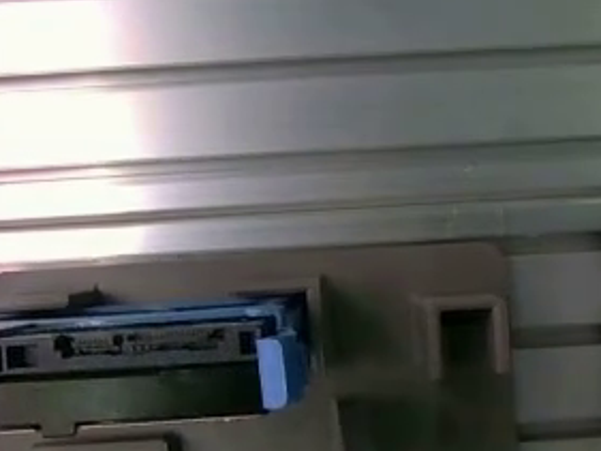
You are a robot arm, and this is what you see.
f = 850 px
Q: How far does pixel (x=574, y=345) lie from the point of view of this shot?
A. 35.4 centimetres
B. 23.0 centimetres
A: A
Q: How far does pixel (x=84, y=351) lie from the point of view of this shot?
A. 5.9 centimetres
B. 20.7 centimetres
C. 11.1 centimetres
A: B
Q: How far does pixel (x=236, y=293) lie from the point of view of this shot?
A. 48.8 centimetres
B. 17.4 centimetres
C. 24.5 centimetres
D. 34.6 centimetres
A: D
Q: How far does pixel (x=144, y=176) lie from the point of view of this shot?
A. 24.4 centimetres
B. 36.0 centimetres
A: B
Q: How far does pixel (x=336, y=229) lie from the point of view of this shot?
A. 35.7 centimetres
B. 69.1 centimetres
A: A
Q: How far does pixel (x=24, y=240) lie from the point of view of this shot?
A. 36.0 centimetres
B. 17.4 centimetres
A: A
